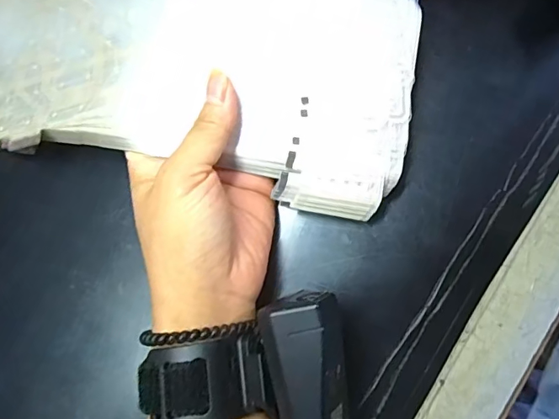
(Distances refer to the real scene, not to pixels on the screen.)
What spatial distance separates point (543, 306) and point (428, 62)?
15.7 centimetres

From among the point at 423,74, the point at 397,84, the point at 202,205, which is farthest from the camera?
the point at 423,74

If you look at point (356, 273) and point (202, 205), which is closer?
point (202, 205)

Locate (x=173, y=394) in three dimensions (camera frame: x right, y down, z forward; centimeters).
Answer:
(-4.4, 7.8, 21.4)

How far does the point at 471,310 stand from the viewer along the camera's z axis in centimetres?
25.5

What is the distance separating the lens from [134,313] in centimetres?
28.2

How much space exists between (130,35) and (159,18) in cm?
1.8

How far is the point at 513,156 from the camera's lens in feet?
0.852

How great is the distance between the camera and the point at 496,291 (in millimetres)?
255

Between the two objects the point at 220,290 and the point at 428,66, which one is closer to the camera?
the point at 220,290

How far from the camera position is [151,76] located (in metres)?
0.245

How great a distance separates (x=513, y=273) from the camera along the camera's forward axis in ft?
0.837

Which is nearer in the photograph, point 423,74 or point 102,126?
point 102,126

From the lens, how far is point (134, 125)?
0.798 ft

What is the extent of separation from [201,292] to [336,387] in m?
0.075

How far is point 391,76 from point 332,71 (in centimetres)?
3.2

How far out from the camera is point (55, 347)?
285 millimetres

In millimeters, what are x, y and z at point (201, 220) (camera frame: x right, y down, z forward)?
(-34, 4, 216)

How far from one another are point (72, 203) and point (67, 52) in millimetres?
87

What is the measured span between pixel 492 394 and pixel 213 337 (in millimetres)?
152

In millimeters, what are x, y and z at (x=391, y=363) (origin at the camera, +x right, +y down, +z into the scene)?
(62, 84, 258)

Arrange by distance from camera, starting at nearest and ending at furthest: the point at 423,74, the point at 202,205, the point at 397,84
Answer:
the point at 202,205 < the point at 397,84 < the point at 423,74

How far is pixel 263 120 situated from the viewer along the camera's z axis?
0.804 ft
